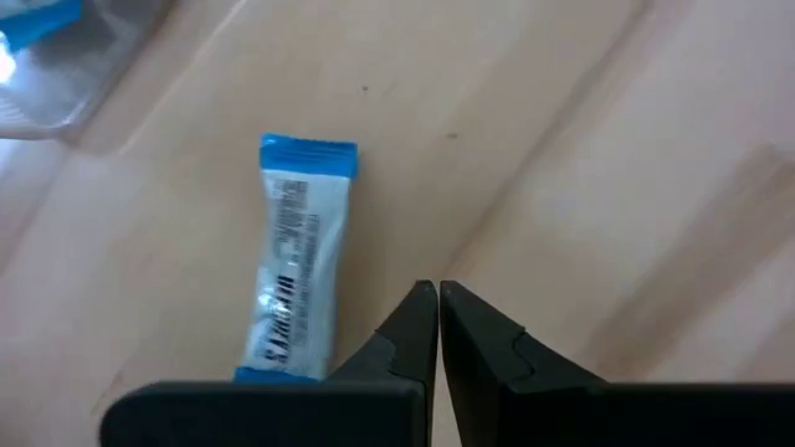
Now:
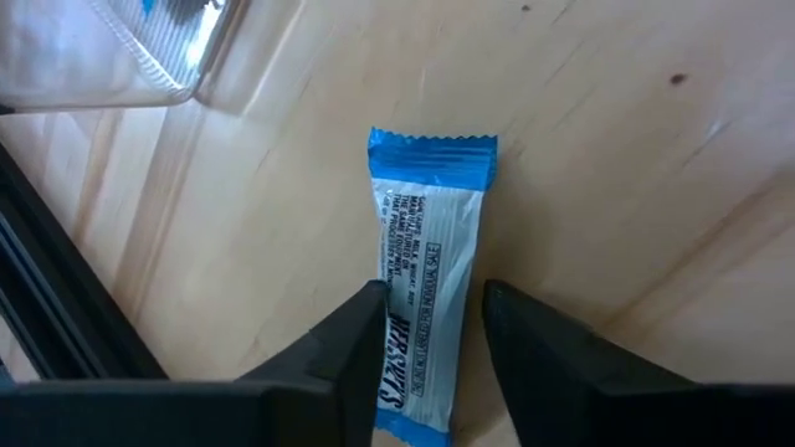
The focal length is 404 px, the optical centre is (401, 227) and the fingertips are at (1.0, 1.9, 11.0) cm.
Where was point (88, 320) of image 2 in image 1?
out of view
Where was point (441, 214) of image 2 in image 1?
[319, 193]
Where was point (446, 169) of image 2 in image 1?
[322, 163]
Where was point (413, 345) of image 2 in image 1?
[296, 299]
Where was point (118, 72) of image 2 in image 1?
out of view
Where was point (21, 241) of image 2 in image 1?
out of view
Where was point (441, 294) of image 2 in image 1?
[319, 255]
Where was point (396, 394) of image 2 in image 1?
[281, 350]
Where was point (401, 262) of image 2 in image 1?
[288, 231]
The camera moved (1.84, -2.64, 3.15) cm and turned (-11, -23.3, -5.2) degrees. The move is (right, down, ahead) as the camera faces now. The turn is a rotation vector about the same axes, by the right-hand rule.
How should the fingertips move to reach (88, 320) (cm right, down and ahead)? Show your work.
Same point in image 1: out of view, so can't triangulate
Depth by eye ≈ 21.0 cm
Right of the camera ≈ -16.5 cm
Down from the camera ≈ 5.0 cm
From the fingertips = (right, down, depth) - fingertips = (-16.5, 5.0, 21.0) - (1.0, 1.9, 11.0) = (-17.5, 3.1, 10.0) cm
Between the fingers? no
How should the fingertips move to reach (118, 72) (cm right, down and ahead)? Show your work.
Same point in image 1: out of view, so can't triangulate
Depth by eye ≈ 17.1 cm
Right of the camera = (x - centre x) × depth / focal length = (118 - 401) × 17.1 / 404 = -12.0 cm
Down from the camera = (y - centre y) × depth / focal length = (72 - 227) × 17.1 / 404 = -6.6 cm
From the fingertips = (right, down, depth) - fingertips = (-12.0, -6.6, 17.1) - (1.0, 1.9, 11.0) = (-13.0, -8.5, 6.1) cm
Between the fingers? no
